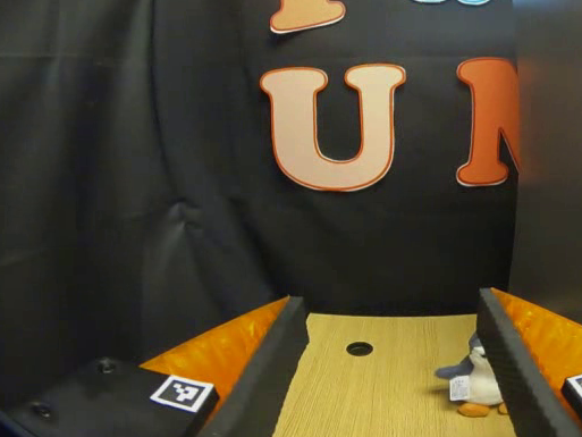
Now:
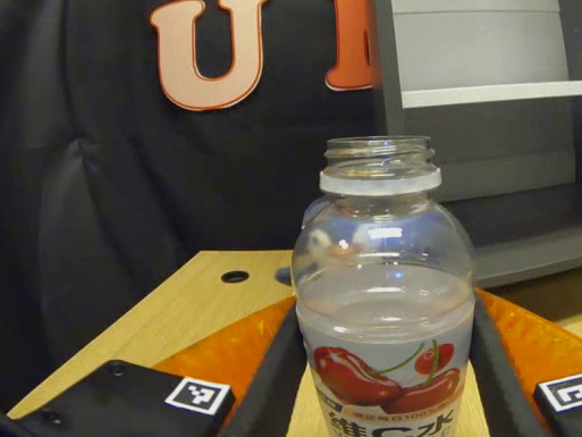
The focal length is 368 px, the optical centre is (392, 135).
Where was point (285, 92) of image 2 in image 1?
[415, 181]
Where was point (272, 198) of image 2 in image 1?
[396, 280]
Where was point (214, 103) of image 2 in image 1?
[338, 186]
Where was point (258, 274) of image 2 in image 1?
[381, 347]
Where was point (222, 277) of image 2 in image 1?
[347, 348]
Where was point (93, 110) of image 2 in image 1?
[191, 174]
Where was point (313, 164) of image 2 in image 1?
[439, 252]
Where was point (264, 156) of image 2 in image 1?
[388, 238]
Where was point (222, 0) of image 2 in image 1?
[349, 77]
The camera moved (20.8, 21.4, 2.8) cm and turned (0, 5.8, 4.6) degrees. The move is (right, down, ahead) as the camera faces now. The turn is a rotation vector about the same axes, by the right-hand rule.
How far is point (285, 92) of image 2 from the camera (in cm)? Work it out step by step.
In image 1: (415, 181)
Lens distortion: too large to triangulate
Depth by eye ~ 75.0 cm
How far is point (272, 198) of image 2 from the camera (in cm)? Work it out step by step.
In image 1: (396, 280)
Lens distortion: too large to triangulate
Depth by eye ~ 77.3 cm
